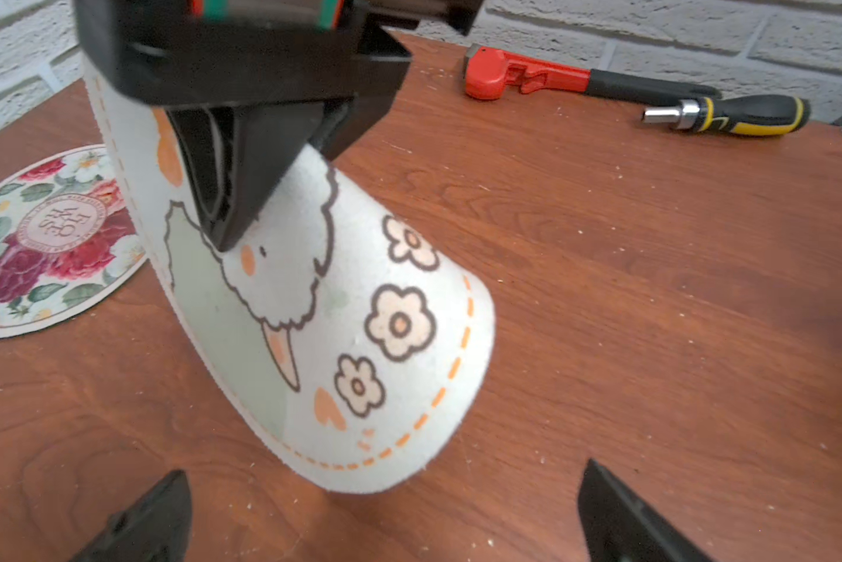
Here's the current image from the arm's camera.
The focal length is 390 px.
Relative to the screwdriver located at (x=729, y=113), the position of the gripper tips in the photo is lower.
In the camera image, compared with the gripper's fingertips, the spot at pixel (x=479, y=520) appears lower.
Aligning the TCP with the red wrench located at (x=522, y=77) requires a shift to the right.
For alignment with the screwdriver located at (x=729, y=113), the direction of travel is right.
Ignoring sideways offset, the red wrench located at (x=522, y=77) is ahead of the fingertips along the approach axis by 34 centimetres.
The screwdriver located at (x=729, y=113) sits 31 centimetres from the camera.
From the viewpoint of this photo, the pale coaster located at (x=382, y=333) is 10 centimetres away.
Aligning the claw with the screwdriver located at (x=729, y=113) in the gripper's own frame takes 27 centimetres right and 4 centimetres up.
